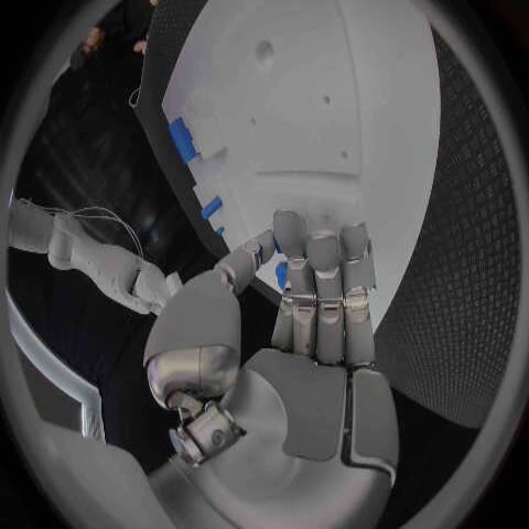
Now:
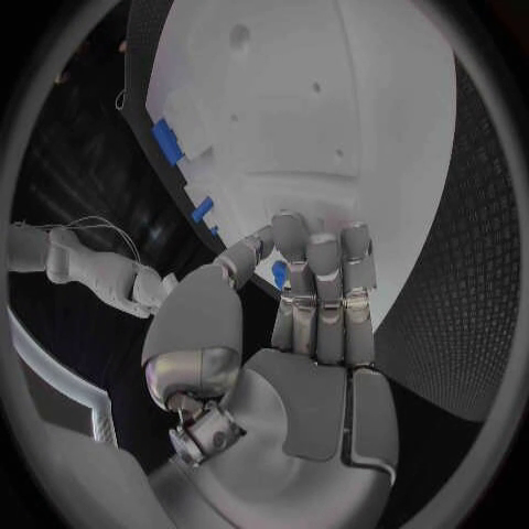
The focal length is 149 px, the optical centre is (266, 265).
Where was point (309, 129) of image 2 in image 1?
[317, 135]
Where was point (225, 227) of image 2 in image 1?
[231, 227]
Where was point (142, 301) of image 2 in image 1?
[144, 297]
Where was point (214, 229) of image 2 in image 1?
[219, 230]
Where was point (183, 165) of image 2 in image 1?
[194, 165]
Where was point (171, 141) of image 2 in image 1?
[185, 140]
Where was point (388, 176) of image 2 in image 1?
[384, 177]
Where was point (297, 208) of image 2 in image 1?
[303, 206]
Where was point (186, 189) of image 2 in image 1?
[195, 188]
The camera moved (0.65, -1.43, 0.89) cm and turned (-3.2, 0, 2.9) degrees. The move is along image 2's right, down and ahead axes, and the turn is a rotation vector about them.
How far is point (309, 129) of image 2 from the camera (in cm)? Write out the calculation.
In image 1: (317, 135)
Lens distortion: too large to triangulate
Estimated depth ≈ 7.0 cm
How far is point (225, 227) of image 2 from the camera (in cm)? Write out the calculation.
In image 1: (231, 227)
Lens distortion: too large to triangulate
Estimated depth ≈ 26.8 cm
